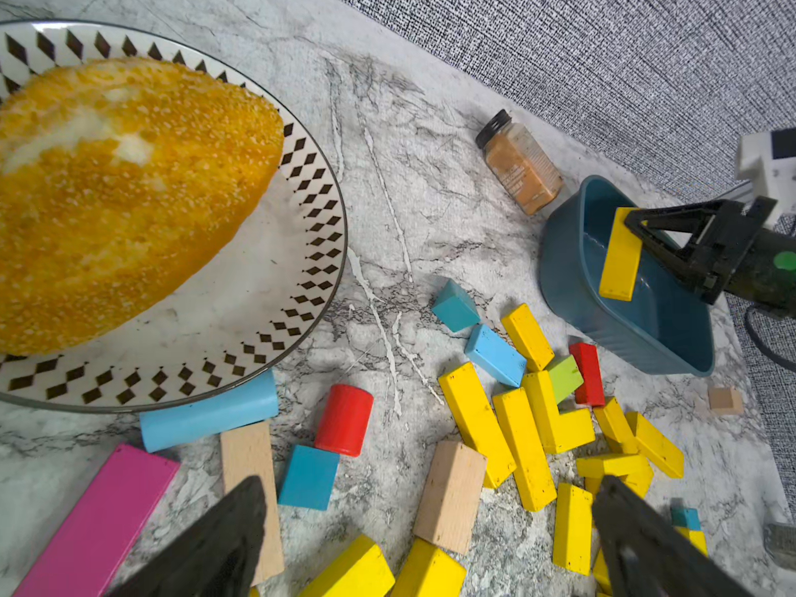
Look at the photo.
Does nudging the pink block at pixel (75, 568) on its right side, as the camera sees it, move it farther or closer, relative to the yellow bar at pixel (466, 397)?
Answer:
Farther.
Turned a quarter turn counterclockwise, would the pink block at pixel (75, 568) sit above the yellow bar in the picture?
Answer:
No.
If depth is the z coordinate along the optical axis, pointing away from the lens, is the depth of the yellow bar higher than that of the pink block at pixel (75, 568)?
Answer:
Yes.
